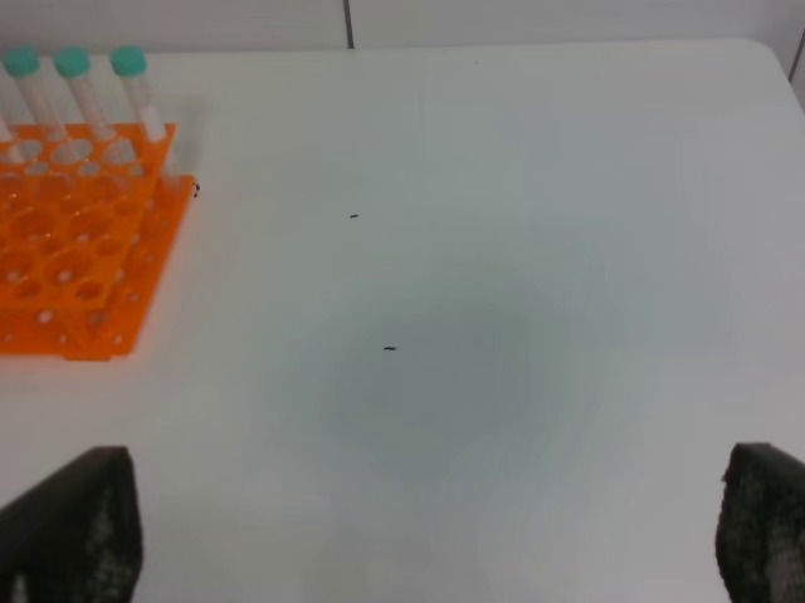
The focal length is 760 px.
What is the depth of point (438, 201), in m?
0.559
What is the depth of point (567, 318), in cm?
48.1
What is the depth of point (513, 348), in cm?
46.7
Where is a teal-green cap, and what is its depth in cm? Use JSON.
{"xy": [127, 59], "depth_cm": 50.3}
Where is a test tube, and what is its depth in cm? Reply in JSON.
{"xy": [20, 62], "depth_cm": 50.5}
